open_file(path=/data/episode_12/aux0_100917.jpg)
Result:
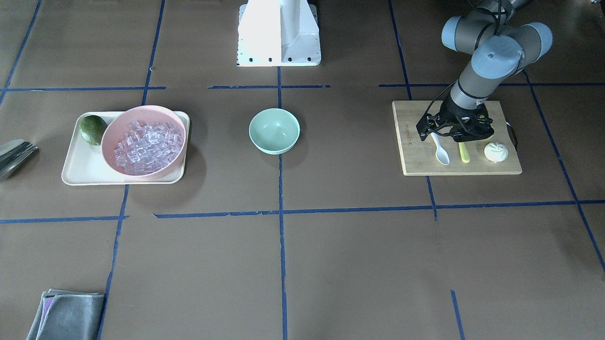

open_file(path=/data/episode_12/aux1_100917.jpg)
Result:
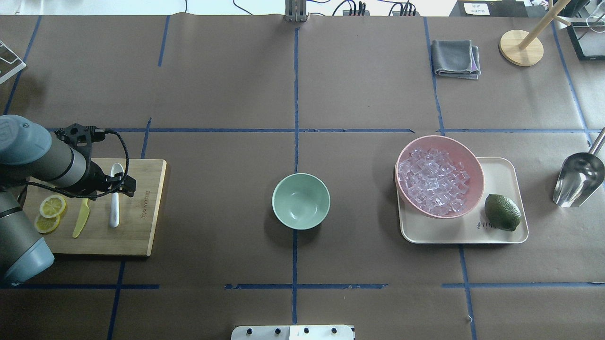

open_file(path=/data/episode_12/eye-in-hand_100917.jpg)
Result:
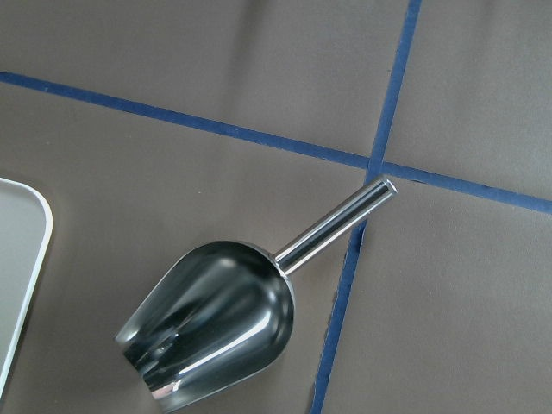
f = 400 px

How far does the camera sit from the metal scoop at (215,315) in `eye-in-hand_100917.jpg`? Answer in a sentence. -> Relative to the camera, the metal scoop at (215,315) in `eye-in-hand_100917.jpg` sits at a depth of 11.4 inches.
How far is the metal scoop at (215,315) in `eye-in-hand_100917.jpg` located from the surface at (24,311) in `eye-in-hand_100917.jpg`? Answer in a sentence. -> Measured point to point, the metal scoop at (215,315) in `eye-in-hand_100917.jpg` and the surface at (24,311) in `eye-in-hand_100917.jpg` are 6.3 inches apart.
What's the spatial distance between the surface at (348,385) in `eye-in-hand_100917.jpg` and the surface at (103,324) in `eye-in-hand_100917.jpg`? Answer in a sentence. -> Measured in 3D, the distance from the surface at (348,385) in `eye-in-hand_100917.jpg` to the surface at (103,324) in `eye-in-hand_100917.jpg` is 7.9 inches.
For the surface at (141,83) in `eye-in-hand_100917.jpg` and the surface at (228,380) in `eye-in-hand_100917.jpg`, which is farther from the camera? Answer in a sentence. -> As for the surface at (141,83) in `eye-in-hand_100917.jpg` and the surface at (228,380) in `eye-in-hand_100917.jpg`, the farther away is the surface at (141,83) in `eye-in-hand_100917.jpg`.
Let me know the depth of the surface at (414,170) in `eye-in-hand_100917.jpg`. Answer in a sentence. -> The z-distance from the camera to the surface at (414,170) in `eye-in-hand_100917.jpg` is 12.6 inches.
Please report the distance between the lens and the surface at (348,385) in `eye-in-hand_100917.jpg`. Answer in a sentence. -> The range from the camera to the surface at (348,385) in `eye-in-hand_100917.jpg` is 12.1 inches.
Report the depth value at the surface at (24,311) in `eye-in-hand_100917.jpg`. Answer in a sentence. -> The depth of the surface at (24,311) in `eye-in-hand_100917.jpg` is 12.5 inches.
